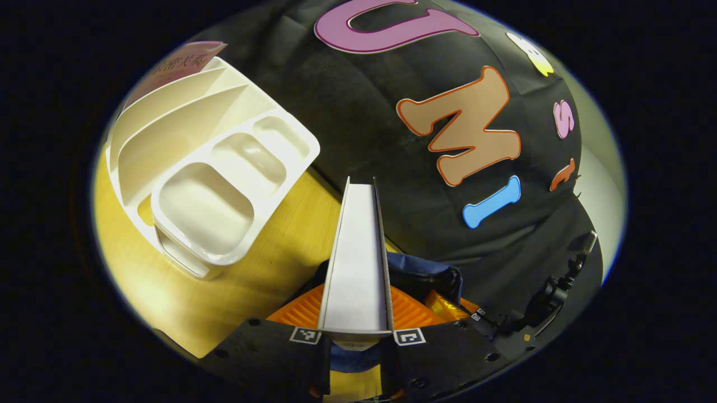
Is the camera more than 30 cm away from the surface at (256, 164)? Answer yes or no.
Answer: no
Point to a book. Write "not visible" for anything that's not in the picture.
Answer: (358, 252)
Camera-to-surface at (243, 173) range in centimetres? Round it. Digits only.
Answer: 18
